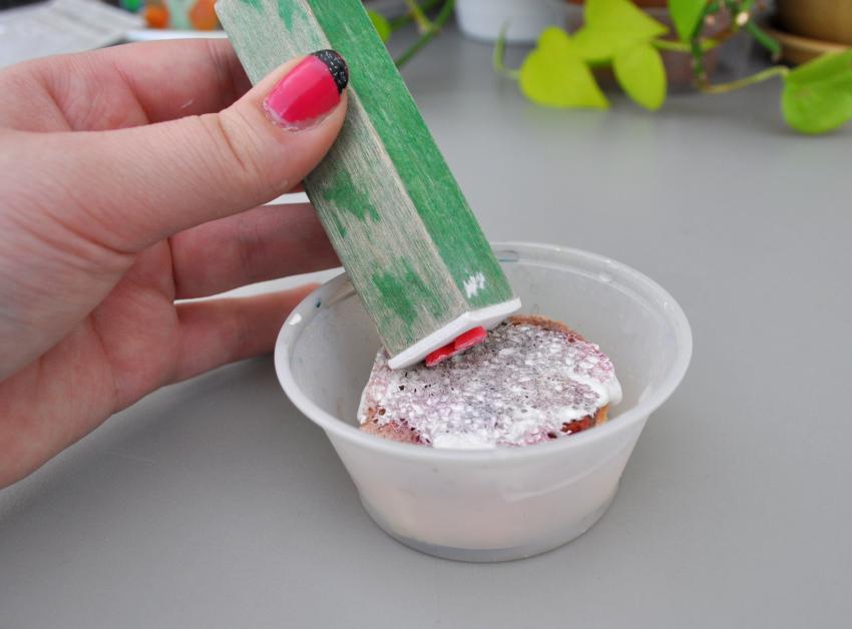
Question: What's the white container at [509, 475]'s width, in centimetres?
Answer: 6.6 centimetres

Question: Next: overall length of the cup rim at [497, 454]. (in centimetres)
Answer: 7.0 centimetres

